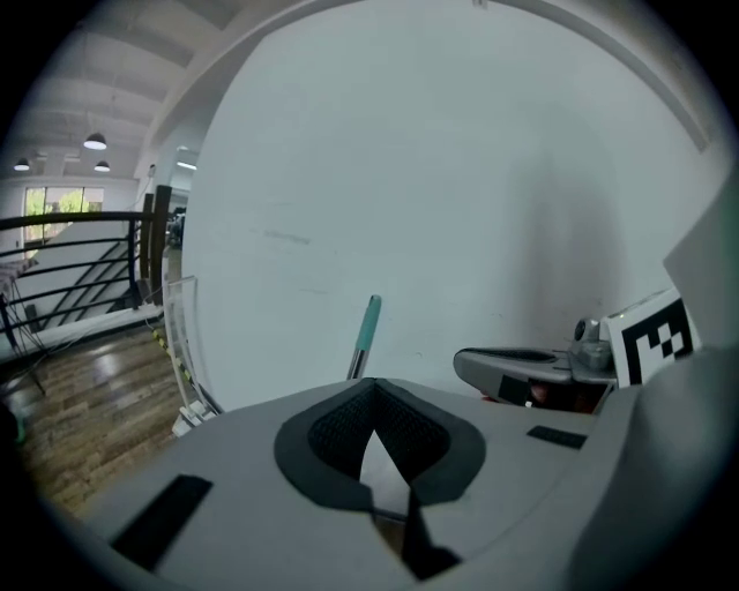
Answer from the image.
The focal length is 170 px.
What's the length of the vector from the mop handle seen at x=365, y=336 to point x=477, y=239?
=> Looks like 25.8 cm.
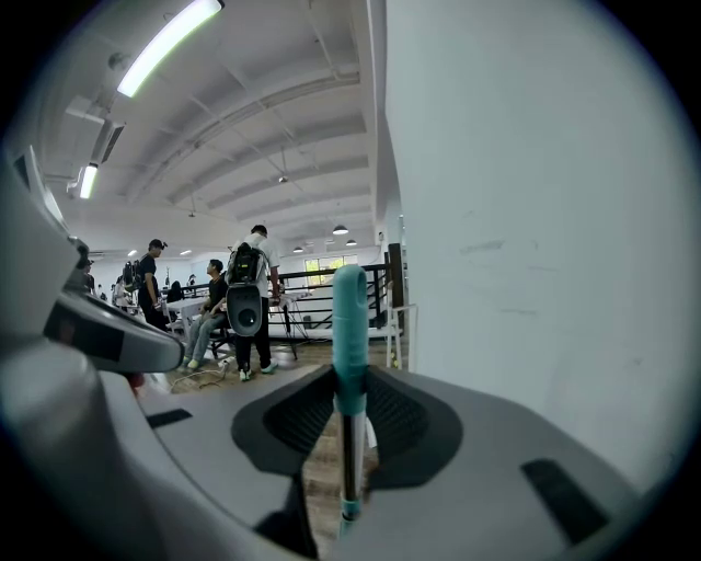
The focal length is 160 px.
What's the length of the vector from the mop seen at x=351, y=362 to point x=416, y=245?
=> Looks like 72.0 cm.
